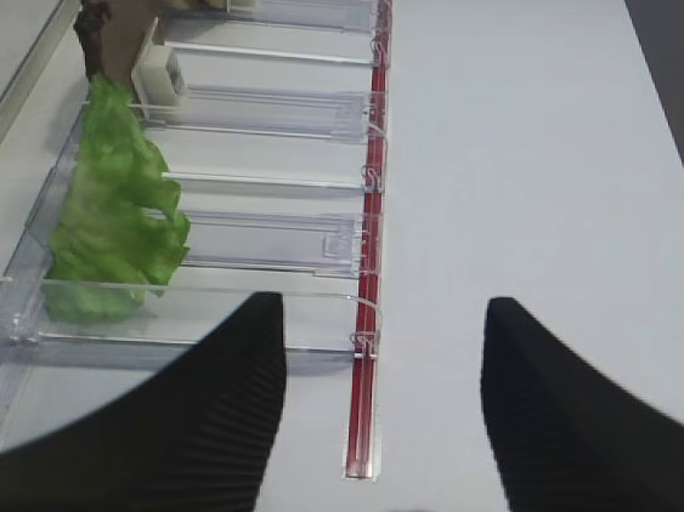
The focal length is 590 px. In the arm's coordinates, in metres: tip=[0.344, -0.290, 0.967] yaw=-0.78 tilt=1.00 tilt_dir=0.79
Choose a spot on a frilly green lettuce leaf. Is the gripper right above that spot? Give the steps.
Frilly green lettuce leaf: pixel (116, 215)
Where the gripper would land: (382, 486)
Gap right in the picture ~ -0.120 m
Gap up in the picture ~ 0.099 m
Picture right, in the arm's axes = (cos(yaw), sin(yaw)) = (cos(-0.78), sin(-0.78)) = (0.711, -0.703)
Picture up, in the arm's axes = (-sin(yaw), cos(yaw)) = (0.703, 0.711)
Move = gap right * picture right + gap up * picture up = -0.120 * (0.711, -0.703) + 0.099 * (0.703, 0.711) = (-0.016, 0.155) m
New position = tip + move = (0.344, -0.290) + (-0.016, 0.155) = (0.328, -0.135) m
Distance to move = sqrt((-0.016)**2 + 0.155**2) = 0.156 m
Lined up (within 0.02 m)? 0.156 >= 0.02, so no
